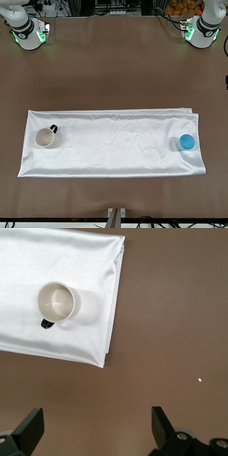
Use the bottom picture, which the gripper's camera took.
1. In 3D, how far are the fingertips from the mug at (x=56, y=302)?
16.3 inches.
